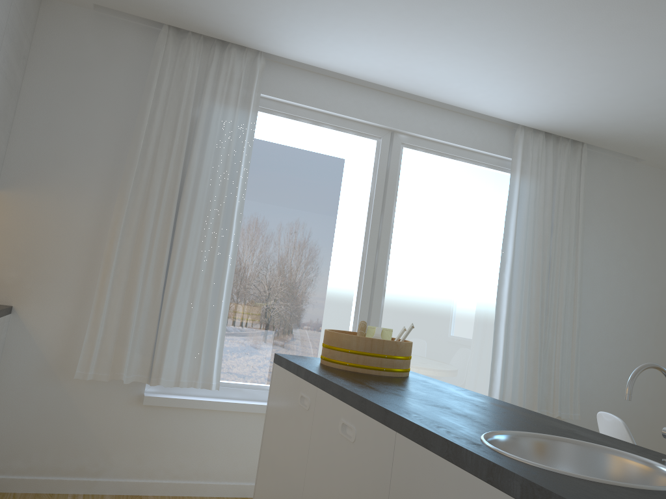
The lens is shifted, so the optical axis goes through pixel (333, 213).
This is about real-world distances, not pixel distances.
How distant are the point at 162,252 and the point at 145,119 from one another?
79 cm

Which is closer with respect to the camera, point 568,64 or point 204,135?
point 568,64

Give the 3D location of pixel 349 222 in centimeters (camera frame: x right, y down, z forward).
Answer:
(11, 6, 394)

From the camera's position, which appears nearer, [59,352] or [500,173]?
[59,352]

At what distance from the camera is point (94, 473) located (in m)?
3.16

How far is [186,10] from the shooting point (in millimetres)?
3241

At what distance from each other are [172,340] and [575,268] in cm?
300

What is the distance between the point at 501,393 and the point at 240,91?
2701 mm

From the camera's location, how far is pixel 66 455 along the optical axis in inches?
123

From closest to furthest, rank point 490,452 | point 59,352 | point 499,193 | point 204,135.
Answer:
point 490,452
point 59,352
point 204,135
point 499,193

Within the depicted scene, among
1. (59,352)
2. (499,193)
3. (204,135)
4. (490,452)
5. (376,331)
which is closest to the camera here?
(490,452)

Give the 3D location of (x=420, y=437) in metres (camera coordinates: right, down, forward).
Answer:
(0.20, 0.51, 1.31)

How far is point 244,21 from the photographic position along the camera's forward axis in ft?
10.8

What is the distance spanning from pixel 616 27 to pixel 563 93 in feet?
2.83

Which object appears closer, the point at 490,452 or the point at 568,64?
the point at 490,452

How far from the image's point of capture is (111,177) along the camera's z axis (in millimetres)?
3347

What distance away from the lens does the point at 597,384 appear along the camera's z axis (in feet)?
14.5

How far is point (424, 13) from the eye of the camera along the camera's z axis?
292cm

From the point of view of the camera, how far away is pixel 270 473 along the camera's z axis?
89.7 inches

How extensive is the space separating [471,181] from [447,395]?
2.62 metres

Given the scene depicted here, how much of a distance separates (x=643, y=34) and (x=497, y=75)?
0.86 m

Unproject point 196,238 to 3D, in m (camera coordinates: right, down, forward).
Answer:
(-0.81, 0.15, 3.39)

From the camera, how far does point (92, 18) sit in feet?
11.1
